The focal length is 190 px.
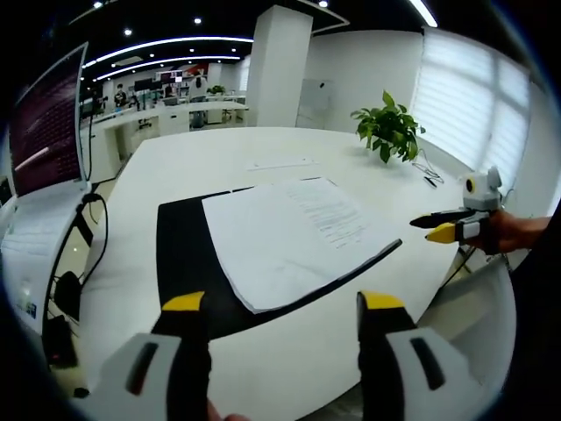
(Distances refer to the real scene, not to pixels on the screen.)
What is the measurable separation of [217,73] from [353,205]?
26.484 feet

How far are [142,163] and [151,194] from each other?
26.7cm

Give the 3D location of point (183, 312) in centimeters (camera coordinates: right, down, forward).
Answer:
(-5.0, 5.2, 7.4)

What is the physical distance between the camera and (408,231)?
412mm

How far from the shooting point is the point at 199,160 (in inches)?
23.12

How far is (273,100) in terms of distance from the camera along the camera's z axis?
8.441 feet

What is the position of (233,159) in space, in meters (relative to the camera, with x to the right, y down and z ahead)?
(-0.172, -0.181, 0.618)

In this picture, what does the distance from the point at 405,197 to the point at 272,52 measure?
2766 mm

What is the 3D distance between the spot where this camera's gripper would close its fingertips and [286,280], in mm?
157

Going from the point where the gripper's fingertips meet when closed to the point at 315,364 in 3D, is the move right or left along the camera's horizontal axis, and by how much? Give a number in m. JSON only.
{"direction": "right", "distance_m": 0.037}

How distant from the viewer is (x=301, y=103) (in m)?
3.38

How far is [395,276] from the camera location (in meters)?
0.29

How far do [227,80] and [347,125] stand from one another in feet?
19.86

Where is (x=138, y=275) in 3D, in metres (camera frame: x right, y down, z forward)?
(-0.238, 0.108, 0.223)

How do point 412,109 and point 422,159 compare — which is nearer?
point 422,159

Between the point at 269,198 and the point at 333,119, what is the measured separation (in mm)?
3112

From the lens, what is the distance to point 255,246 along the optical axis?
316 mm

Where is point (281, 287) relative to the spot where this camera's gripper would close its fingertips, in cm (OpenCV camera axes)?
(-0.5, 5.4, 14.0)

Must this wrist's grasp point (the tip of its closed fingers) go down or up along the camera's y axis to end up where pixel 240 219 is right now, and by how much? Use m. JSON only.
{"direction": "up", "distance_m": 0.040}

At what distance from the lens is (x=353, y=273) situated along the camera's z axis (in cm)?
29.7

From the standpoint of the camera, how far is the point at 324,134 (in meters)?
1.19

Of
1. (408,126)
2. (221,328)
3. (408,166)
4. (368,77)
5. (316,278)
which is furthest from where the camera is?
(368,77)

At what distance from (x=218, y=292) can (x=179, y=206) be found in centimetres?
23.7

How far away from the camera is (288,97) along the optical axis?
267.8cm

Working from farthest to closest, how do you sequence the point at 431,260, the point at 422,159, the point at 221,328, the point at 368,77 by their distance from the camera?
the point at 368,77
the point at 422,159
the point at 431,260
the point at 221,328

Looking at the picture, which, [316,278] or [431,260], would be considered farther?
[431,260]
